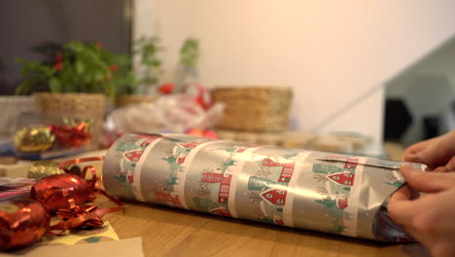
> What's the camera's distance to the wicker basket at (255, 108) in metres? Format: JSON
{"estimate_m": 1.22}
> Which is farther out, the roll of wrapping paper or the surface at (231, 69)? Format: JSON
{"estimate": "surface at (231, 69)"}
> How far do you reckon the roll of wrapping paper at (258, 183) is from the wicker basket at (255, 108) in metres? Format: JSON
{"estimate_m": 0.72}
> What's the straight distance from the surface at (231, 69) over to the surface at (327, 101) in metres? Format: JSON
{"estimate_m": 0.32}
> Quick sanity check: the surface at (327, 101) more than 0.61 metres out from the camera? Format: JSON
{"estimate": true}
